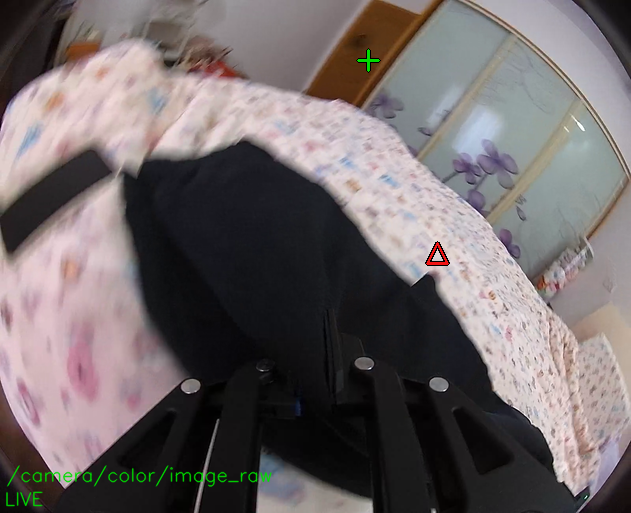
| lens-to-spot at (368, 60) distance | 74.9 in |
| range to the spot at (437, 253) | 17.4 in |
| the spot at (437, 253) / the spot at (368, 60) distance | 101.8 in |
